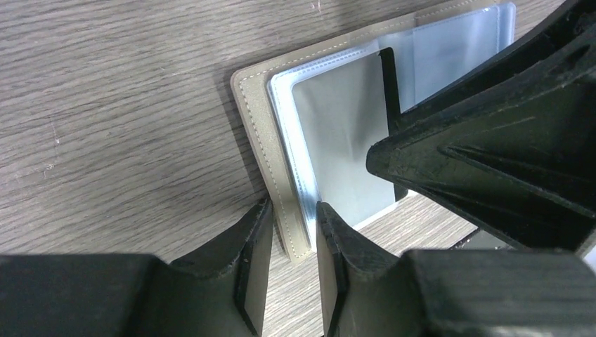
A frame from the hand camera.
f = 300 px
> does the camera sit more than 100 millimetres from the point at (445,210)
Answer yes or no.
yes
> In this picture, how far from the camera is the point at (235,200)?
143 millimetres
> What's the depth to the point at (190,222)?
137 millimetres
